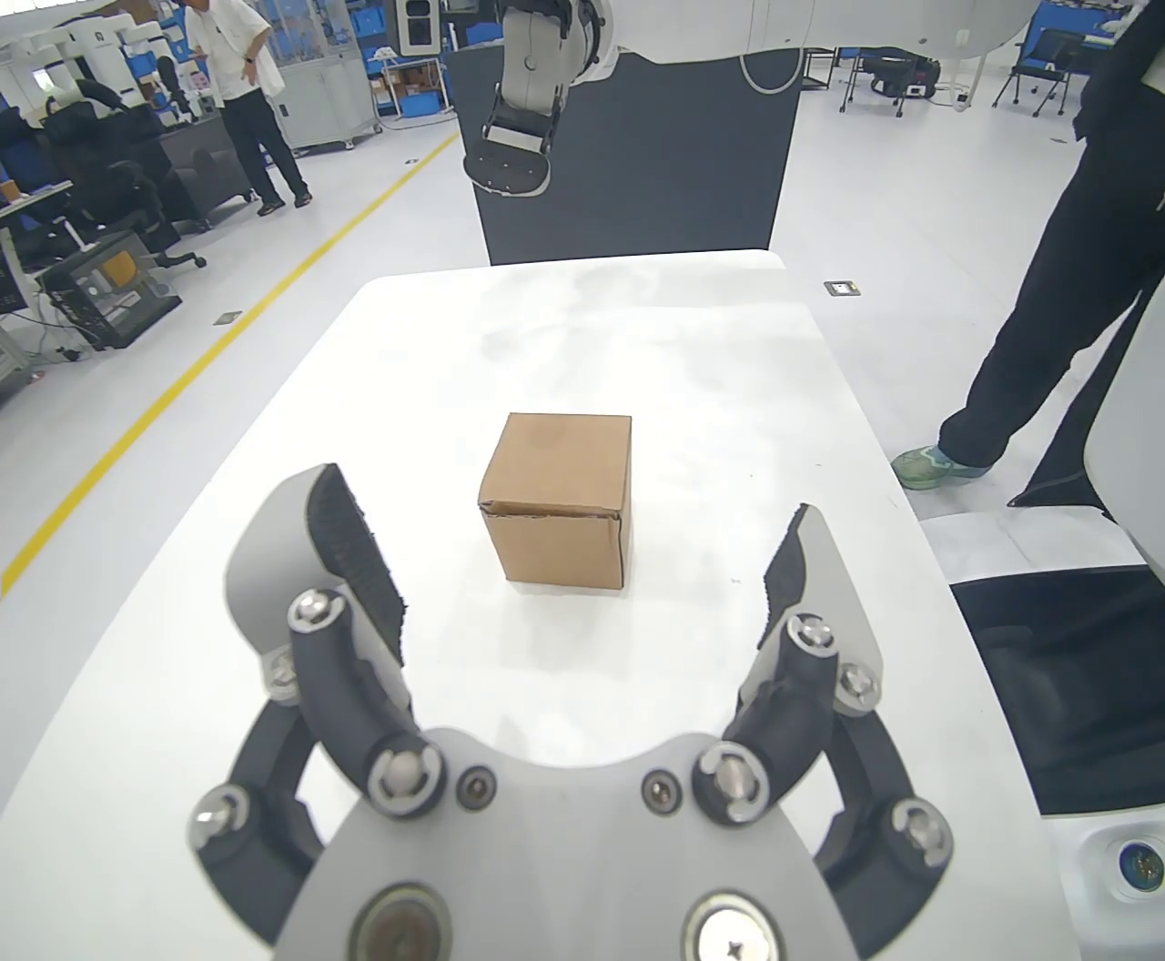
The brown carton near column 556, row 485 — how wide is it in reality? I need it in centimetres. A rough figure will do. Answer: I'd say 8 cm.
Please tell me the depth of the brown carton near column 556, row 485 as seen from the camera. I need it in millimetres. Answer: Close to 241 mm.
